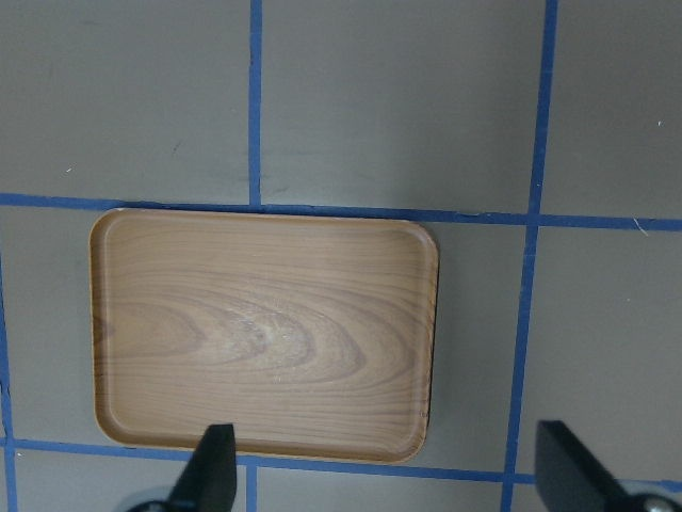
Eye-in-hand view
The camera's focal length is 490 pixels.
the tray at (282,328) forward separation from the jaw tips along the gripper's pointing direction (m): 0.291
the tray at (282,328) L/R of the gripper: left
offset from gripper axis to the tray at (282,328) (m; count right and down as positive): -0.071, 0.040
